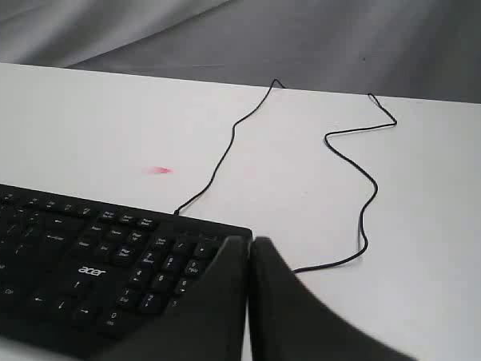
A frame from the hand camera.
Operator: How far to go forward till I'm level with the keyboard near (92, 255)?
(A) 3.9 cm
(B) 8.5 cm
(C) 40.1 cm
(D) 18.4 cm
Robot: (D)
Operator: how much left or right till im lined up with the keyboard
(A) left by 12.4 cm
(B) right by 12.4 cm
Robot: (A)
